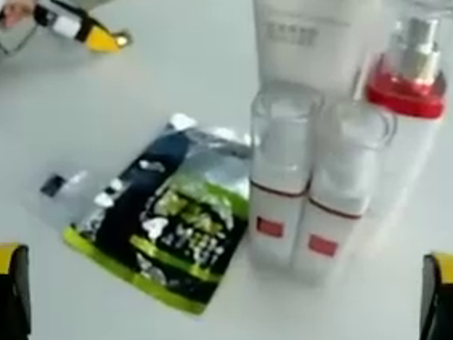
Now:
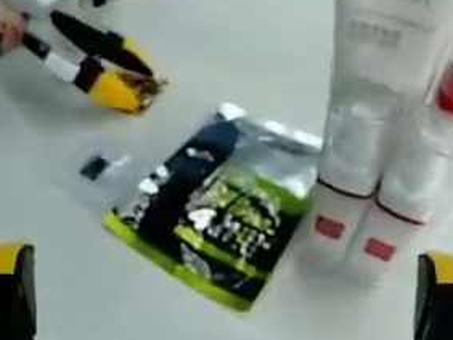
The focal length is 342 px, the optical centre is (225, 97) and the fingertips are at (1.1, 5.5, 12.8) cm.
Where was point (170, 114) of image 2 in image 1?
[125, 128]
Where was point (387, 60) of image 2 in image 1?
[305, 58]
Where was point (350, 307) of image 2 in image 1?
[302, 304]
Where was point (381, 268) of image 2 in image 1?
[327, 264]
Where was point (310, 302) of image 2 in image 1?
[263, 302]
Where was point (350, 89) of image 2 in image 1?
[270, 89]
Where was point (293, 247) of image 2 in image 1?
[243, 250]
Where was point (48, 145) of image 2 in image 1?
[12, 164]
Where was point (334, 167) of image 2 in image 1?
[263, 167]
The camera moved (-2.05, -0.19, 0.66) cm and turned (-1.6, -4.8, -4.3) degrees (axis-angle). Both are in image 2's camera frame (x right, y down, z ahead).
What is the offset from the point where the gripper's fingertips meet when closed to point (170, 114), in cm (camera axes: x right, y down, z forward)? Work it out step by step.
In image 1: (125, 128)
Lens distortion: too large to triangulate
Depth by eye ≈ 31.6 cm
Right of the camera = (x − centre x) × depth ÷ focal length = (170 − 225) × 31.6 ÷ 342 = -5.1 cm
Down from the camera = (y − centre y) × depth ÷ focal length = (114 − 97) × 31.6 ÷ 342 = 1.6 cm
From the fingertips = (right, down, depth) − fingertips = (-5.1, 1.6, 31.6) − (1.1, 5.5, 12.8) = (-6.2, -3.9, 18.8) cm
If I closed now, would that point be between the fingertips? no
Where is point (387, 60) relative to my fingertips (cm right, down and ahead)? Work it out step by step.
In image 1: (305, 58)
Lens distortion: too large to triangulate
Depth by eye ≈ 13.3 cm
Right of the camera ≈ 6.9 cm
Down from the camera ≈ -1.6 cm
From the fingertips = (right, down, depth) − fingertips = (6.9, -1.6, 13.3) − (1.1, 5.5, 12.8) = (5.8, -7.1, 0.5) cm
If I closed now, would that point be between the fingertips? no
